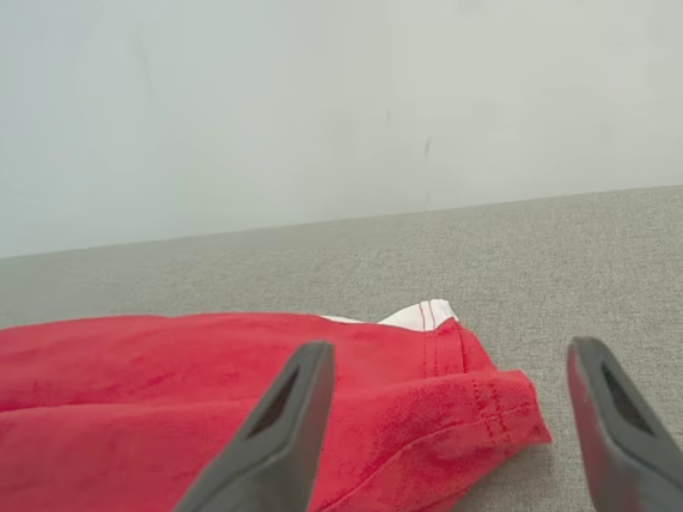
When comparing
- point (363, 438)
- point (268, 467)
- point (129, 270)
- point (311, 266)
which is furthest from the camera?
point (129, 270)

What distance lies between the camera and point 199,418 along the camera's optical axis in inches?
7.97

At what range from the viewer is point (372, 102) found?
61.7cm

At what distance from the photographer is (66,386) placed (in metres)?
0.251

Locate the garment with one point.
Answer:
(4, 487)

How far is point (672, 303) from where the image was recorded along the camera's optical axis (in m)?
0.256

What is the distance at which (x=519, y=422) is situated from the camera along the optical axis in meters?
0.176

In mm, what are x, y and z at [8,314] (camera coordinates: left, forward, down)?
(217, 436, 41)

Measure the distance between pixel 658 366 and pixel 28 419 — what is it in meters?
0.239

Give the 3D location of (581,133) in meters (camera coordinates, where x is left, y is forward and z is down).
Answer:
(-0.236, 0.566, -0.125)

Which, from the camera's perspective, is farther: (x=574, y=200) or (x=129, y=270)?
(x=129, y=270)

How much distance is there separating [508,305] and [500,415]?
0.411ft

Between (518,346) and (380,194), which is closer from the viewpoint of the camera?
(518,346)

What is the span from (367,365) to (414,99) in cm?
40.3

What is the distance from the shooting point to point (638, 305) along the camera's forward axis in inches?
10.31

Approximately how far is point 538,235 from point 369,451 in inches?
9.17

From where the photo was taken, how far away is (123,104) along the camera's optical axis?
697mm

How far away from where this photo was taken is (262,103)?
0.651 m
